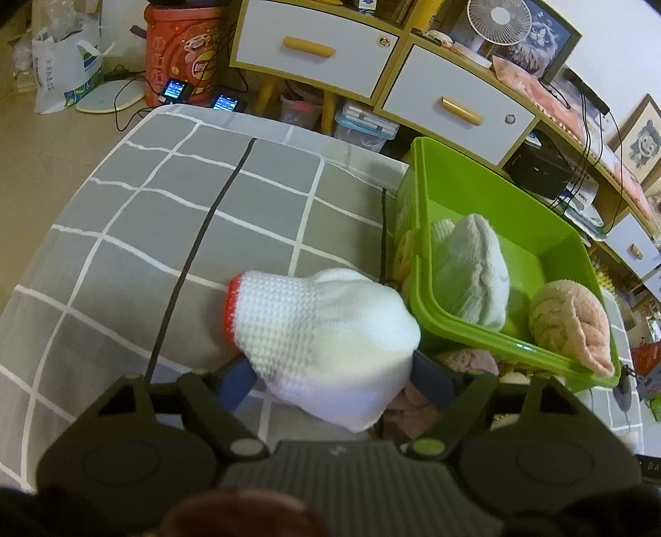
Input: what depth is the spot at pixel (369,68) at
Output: 59.6 cm
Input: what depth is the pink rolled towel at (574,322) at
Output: 17.6 cm
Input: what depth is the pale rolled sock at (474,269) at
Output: 17.7 cm
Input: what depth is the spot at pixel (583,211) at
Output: 76.1 cm
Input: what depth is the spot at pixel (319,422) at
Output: 16.6 cm
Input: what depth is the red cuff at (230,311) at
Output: 13.8 cm
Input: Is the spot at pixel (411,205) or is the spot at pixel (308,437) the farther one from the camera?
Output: the spot at pixel (411,205)
